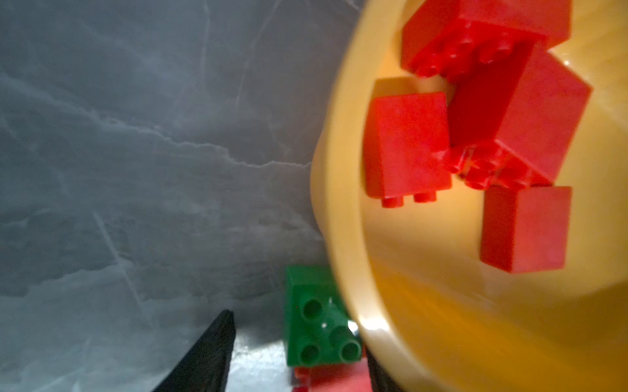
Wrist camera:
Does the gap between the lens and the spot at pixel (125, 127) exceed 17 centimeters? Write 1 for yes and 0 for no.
0
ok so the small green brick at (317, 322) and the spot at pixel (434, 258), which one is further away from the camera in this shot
The more distant is the spot at pixel (434, 258).
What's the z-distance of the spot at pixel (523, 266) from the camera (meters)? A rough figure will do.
Estimated at 0.10 meters.
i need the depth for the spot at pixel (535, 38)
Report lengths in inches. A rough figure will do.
About 3 inches from the camera.
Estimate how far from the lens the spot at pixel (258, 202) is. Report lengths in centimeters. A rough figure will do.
Looks like 10 centimeters.
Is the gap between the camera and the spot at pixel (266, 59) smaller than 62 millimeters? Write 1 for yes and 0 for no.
0
